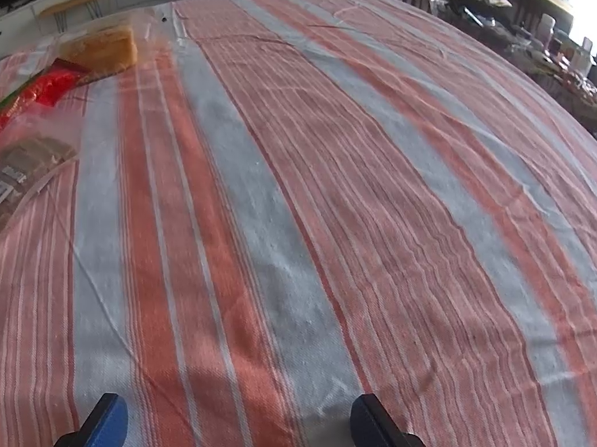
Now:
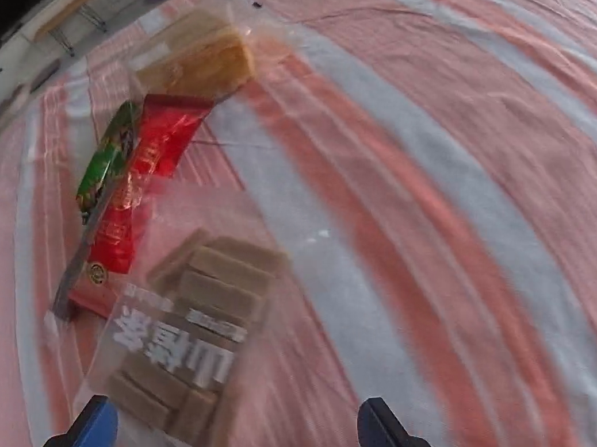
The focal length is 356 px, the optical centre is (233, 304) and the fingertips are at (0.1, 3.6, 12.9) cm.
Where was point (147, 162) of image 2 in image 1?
[32, 93]
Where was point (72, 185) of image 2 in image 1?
out of view
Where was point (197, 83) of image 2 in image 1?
[92, 59]
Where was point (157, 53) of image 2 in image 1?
[78, 35]
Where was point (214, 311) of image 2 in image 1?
[17, 167]
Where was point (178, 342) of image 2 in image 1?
out of view
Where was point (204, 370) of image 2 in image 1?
out of view
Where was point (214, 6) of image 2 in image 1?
[132, 13]
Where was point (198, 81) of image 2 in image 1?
[93, 58]
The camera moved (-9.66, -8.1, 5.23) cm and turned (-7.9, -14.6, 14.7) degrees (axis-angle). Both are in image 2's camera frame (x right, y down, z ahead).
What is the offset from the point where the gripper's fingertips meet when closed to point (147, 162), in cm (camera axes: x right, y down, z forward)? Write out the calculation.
Match in image 1: (32, 93)
Lens distortion: too large to triangulate
Estimated depth: about 16.6 cm
Right of the camera: about -4.3 cm
Down from the camera: about -7.2 cm
Offset = (right, down, depth) - fingertips = (-4.3, -7.2, 16.6) - (0.1, 3.6, 12.9) = (-4.4, -10.8, 3.7) cm
If I closed now, would that point be between the fingertips? no
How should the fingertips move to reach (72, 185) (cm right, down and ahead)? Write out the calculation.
Match in image 1: out of view, so can't triangulate
Estimated depth: about 24.9 cm
Right of the camera: about -12.7 cm
Down from the camera: about -9.4 cm
Offset = (right, down, depth) - fingertips = (-12.7, -9.4, 24.9) - (0.1, 3.6, 12.9) = (-12.8, -13.0, 12.0) cm
If I closed now, would that point be between the fingertips? no
